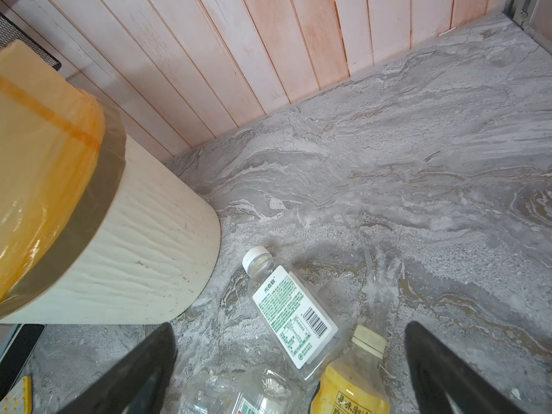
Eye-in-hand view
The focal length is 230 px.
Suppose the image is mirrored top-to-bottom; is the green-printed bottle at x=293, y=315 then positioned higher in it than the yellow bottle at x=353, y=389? No
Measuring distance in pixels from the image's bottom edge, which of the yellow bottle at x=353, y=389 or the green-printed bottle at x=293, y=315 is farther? The green-printed bottle
